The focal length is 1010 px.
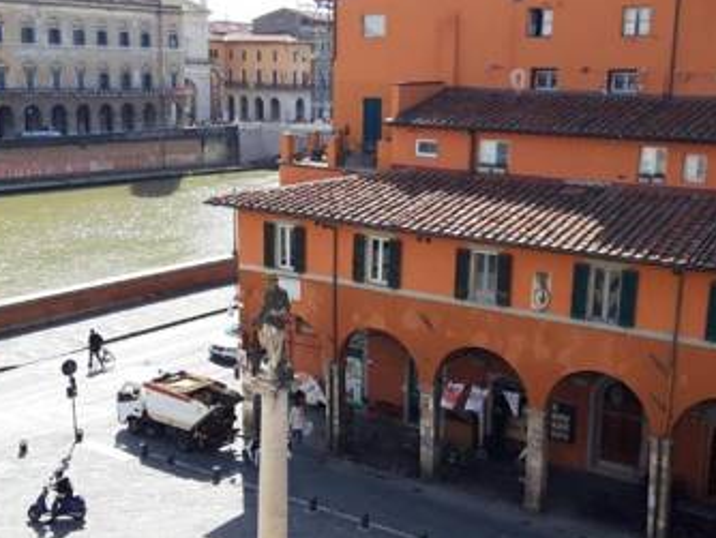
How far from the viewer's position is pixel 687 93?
27154 millimetres

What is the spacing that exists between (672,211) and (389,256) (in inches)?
258

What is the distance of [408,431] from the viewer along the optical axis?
27482 millimetres

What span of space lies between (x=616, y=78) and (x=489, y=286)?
9067 mm

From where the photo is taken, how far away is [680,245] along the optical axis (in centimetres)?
2034

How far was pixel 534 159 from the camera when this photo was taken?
26.5m

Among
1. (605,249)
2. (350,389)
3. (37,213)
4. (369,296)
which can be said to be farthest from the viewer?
(37,213)

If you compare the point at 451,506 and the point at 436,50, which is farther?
the point at 436,50

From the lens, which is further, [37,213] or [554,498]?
[37,213]

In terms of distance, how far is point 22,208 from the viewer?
70.7 m

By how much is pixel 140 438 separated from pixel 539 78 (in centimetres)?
1530

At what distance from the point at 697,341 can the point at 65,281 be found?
1396 inches

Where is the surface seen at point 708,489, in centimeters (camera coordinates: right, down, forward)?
(833, 525, 2369)

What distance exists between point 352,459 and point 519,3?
1402cm

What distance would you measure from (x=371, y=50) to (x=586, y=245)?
558 inches

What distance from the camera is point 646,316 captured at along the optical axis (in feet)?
67.6

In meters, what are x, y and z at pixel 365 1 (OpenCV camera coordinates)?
(0.25, -8.58, 32.48)

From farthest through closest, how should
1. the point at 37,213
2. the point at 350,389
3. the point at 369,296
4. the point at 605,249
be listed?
the point at 37,213 → the point at 350,389 → the point at 369,296 → the point at 605,249

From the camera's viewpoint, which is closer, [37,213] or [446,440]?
[446,440]

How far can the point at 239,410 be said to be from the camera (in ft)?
90.6

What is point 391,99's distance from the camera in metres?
31.3

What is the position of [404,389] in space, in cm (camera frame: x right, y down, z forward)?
(129, 335, 2802)

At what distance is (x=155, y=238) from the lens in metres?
61.8
